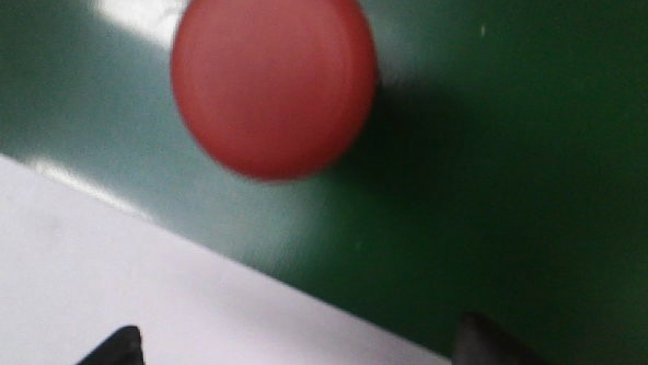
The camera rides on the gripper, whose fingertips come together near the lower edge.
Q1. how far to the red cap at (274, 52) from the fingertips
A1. about 65 mm

